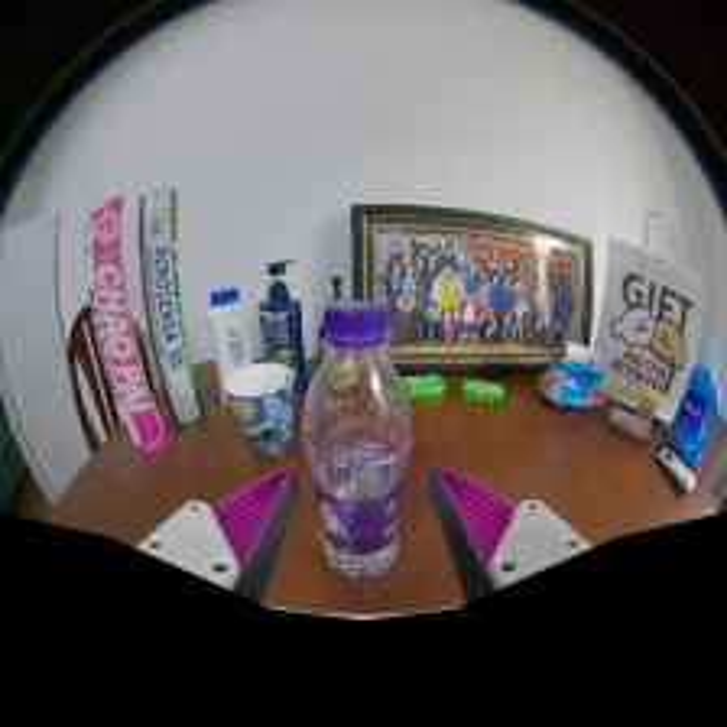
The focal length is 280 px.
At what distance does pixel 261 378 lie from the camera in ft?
1.236

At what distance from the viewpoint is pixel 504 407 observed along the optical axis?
46.3cm

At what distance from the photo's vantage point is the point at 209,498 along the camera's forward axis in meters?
0.275

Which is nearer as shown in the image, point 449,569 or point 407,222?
point 449,569

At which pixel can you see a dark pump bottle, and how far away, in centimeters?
[283,316], 45.4 centimeters

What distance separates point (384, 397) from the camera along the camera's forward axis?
0.137 metres

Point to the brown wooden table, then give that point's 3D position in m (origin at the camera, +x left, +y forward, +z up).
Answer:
(520, 449), at (-0.229, 0.357, -0.129)

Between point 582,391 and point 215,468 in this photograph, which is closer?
point 215,468

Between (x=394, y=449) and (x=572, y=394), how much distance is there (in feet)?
1.557

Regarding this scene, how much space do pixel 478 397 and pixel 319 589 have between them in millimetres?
404

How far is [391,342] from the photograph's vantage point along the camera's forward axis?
574 mm

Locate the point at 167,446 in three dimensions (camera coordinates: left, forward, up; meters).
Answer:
(0.311, 0.348, -0.132)

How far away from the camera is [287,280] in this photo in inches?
23.56

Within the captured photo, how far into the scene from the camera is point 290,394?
339mm

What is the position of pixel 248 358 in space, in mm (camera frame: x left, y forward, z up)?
(209, 478, 6)

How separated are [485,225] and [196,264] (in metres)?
0.659

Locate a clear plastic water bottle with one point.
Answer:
[358,439]

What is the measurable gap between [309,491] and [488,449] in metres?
0.250

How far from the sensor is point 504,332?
566 mm

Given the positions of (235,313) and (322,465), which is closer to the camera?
(322,465)

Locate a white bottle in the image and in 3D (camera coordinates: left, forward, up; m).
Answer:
(232, 329), at (0.220, 0.430, 0.054)
